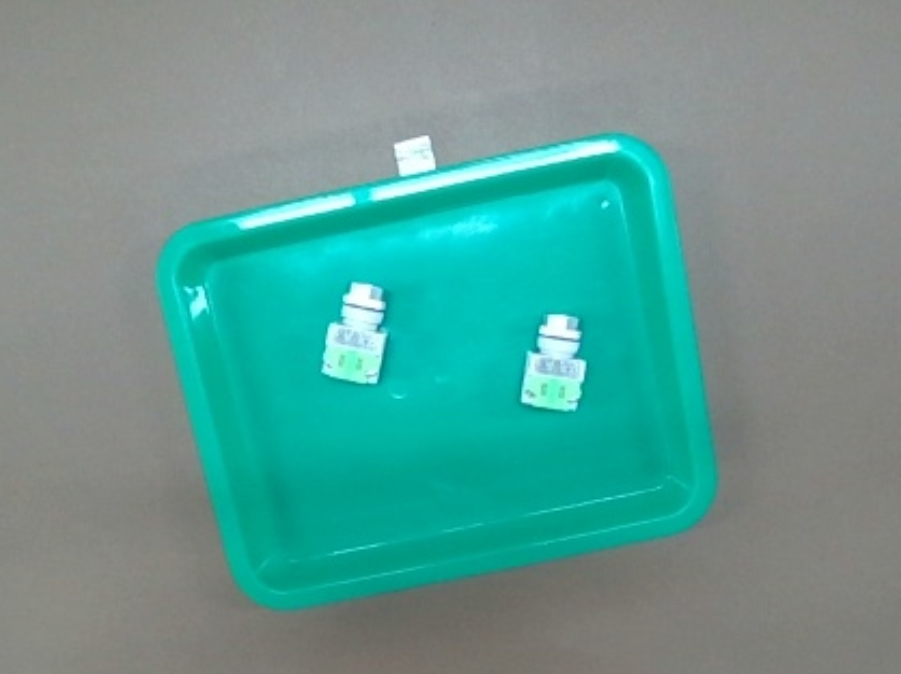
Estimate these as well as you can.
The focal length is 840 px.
The real width of the tray near [451, 476] is roughly 0.332 metres.
The camera is separated from the tray near [451, 476] by 0.582 metres.
